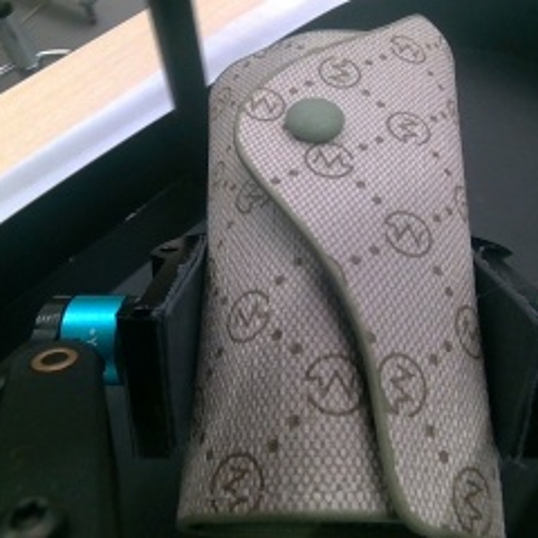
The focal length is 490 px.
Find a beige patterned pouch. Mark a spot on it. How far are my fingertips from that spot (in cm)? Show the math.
Where the fingertips would meet: at (324, 301), depth ≈ 11.4 cm
Beige patterned pouch: at (335, 303), depth ≈ 8.2 cm
Ahead = object depth − fingertip depth = 8.2 − 11.4 = -3.2 cm
Right of the fingertips ≈ -0.1 cm
Down from the fingertips ≈ -0.2 cm
Straight-line distance = √(ahead² + right² + down²) = √((-3.2)² + (-0.1)² + (-0.2)²) = 3.2 cm
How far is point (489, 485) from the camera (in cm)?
7.5
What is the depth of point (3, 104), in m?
0.245
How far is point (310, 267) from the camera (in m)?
0.085
